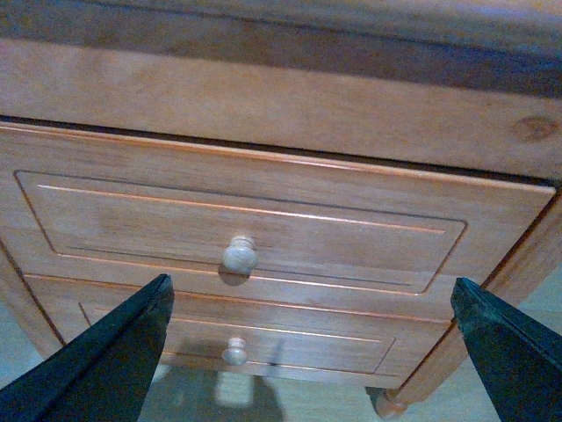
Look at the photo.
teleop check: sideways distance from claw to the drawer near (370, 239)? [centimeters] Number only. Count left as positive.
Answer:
-4.9
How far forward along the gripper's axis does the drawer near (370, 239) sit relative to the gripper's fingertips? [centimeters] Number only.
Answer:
11.2
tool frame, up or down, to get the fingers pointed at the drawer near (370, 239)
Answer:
down
